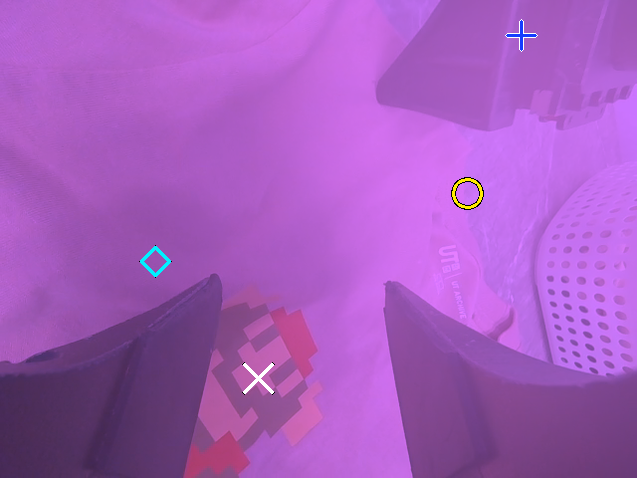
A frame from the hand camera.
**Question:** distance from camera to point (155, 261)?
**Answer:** around 15.3 centimetres

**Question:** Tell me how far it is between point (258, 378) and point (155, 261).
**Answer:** around 7.2 centimetres

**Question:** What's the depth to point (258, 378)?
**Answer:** around 18.1 centimetres

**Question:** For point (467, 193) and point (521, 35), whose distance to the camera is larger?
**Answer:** point (467, 193)

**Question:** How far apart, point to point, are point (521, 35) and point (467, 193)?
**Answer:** around 13.9 centimetres

